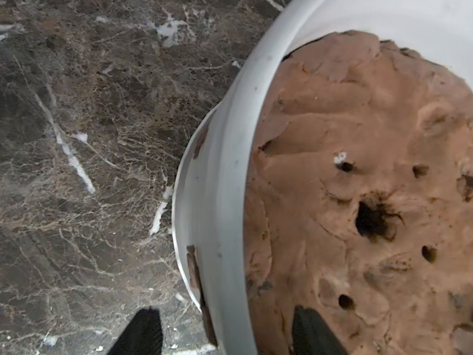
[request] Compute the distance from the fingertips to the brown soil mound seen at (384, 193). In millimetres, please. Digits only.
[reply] 103
